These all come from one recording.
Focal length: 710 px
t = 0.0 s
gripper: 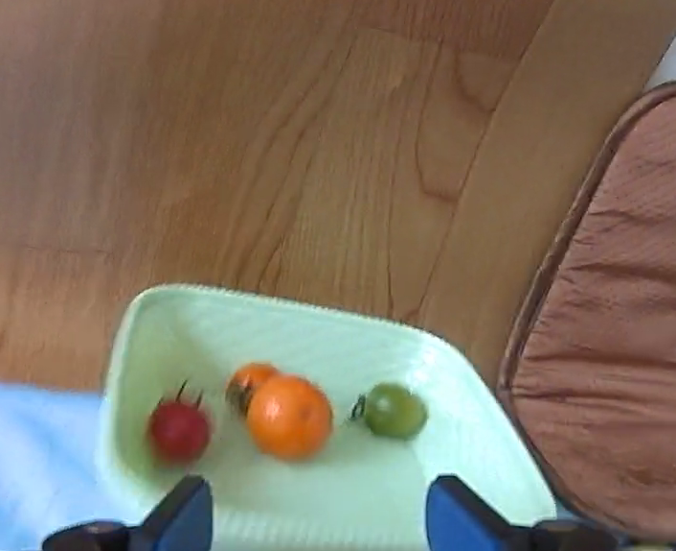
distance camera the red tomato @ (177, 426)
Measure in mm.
The camera is separated from the red tomato @ (177, 426) by 293 millimeters.
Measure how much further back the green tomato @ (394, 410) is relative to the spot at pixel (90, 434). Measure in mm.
Along the optical axis, the green tomato @ (394, 410) lies beyond the spot at pixel (90, 434) by 60 millimeters.
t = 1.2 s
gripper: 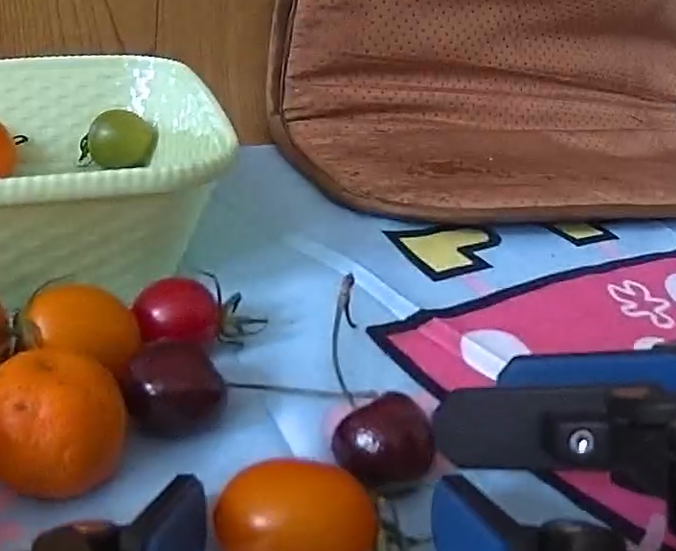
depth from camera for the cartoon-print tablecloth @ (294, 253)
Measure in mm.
The cartoon-print tablecloth @ (294, 253) lies at roughly 277 millimeters from the camera.
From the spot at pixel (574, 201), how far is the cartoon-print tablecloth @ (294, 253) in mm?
A straight line from the spot at pixel (574, 201) to the cartoon-print tablecloth @ (294, 253) would be 142 millimeters long.
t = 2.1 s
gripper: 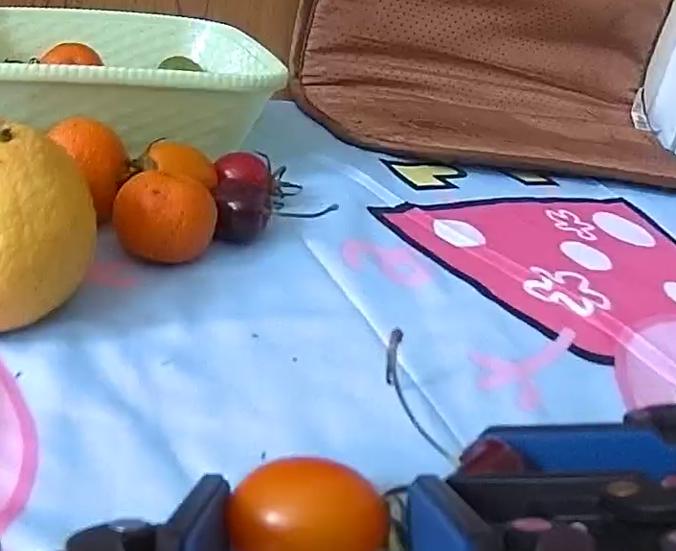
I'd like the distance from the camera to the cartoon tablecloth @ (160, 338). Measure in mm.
The distance from the camera to the cartoon tablecloth @ (160, 338) is 216 millimeters.
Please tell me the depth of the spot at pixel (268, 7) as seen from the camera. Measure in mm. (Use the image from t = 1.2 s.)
The spot at pixel (268, 7) is at a depth of 386 millimeters.
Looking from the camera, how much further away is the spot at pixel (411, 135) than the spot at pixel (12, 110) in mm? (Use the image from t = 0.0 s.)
The distance from the camera to the spot at pixel (411, 135) exceeds that to the spot at pixel (12, 110) by 65 millimeters.
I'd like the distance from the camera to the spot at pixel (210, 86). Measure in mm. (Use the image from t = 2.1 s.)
The spot at pixel (210, 86) appears at a camera distance of 290 millimeters.
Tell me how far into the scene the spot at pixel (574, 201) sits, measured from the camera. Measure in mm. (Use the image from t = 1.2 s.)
In camera coordinates, the spot at pixel (574, 201) has a depth of 329 millimeters.
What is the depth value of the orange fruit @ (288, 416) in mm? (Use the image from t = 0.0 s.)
Measured from the camera, the orange fruit @ (288, 416) is 310 millimeters away.
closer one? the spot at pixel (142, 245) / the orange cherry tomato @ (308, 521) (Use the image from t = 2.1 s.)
Between the orange cherry tomato @ (308, 521) and the spot at pixel (142, 245), the nearer to the camera turns out to be the orange cherry tomato @ (308, 521).
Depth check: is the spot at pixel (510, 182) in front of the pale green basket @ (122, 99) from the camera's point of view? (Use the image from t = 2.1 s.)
No
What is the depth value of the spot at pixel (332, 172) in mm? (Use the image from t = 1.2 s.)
The spot at pixel (332, 172) is at a depth of 351 millimeters.
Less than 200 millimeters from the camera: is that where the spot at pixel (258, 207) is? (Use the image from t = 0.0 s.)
No
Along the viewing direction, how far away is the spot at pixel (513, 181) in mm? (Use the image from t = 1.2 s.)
The spot at pixel (513, 181) sits 355 millimeters from the camera.
